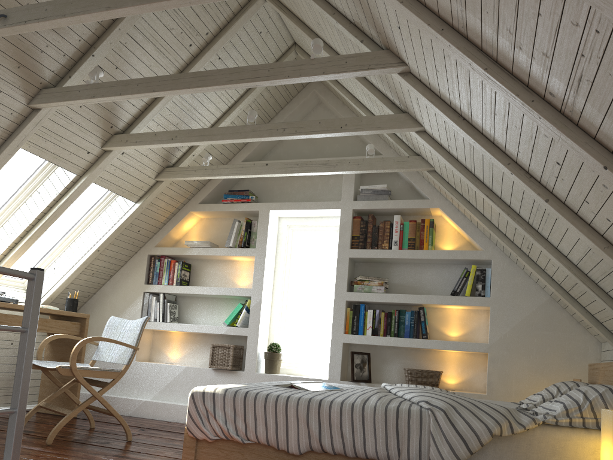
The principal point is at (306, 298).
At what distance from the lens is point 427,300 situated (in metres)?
3.81

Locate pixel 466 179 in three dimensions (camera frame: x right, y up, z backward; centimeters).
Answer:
(84, 63, -277)

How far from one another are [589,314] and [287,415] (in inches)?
78.3

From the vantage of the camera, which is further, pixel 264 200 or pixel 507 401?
pixel 264 200

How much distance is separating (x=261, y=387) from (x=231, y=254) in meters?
2.17

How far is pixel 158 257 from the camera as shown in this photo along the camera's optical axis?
184 inches

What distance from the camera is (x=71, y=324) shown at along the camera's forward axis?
4.07 metres

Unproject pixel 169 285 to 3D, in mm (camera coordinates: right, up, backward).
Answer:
(-1181, 112, -4527)

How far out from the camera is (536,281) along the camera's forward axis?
3.53 metres

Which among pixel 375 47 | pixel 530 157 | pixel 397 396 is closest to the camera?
pixel 530 157

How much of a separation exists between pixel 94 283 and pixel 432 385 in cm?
300

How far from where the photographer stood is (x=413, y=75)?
2291 mm

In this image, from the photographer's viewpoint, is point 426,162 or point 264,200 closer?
point 426,162

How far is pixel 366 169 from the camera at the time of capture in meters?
3.52

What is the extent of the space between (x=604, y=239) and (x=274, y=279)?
2.83m

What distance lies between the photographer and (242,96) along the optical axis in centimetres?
396

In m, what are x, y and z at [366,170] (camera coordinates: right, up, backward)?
(0.40, 0.86, -3.52)

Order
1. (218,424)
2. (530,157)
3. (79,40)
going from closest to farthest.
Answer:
(530,157), (218,424), (79,40)

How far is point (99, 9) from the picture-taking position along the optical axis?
2046mm

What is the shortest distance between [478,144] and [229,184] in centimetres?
284

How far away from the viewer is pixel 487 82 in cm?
163

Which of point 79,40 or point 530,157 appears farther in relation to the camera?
point 79,40

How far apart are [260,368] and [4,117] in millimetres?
2434
